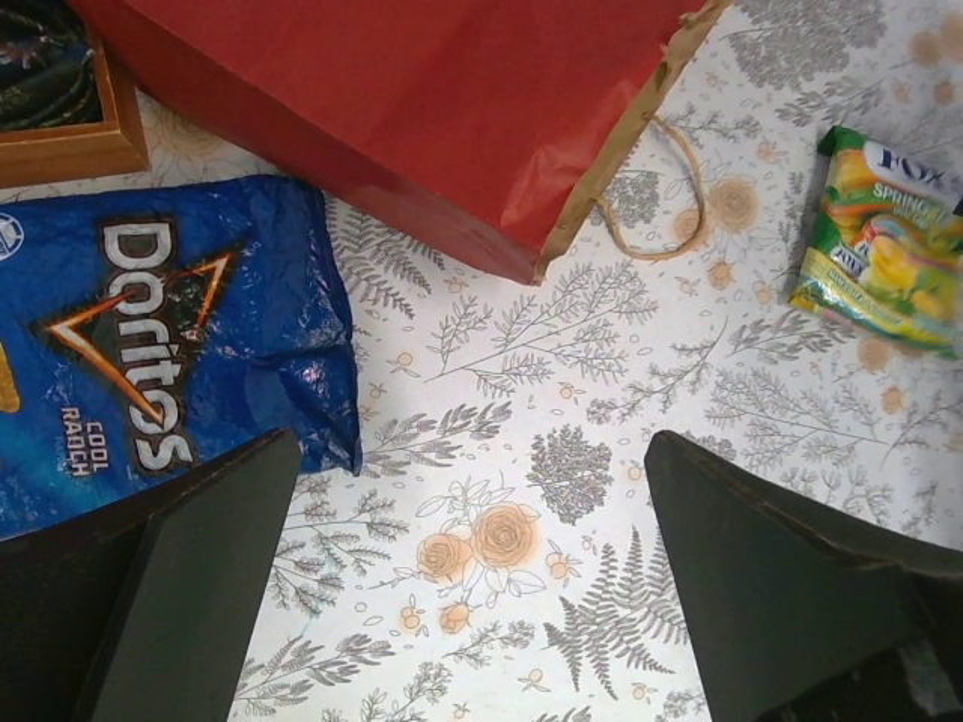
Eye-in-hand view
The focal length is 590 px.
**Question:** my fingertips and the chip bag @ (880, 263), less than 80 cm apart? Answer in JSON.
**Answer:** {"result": true}

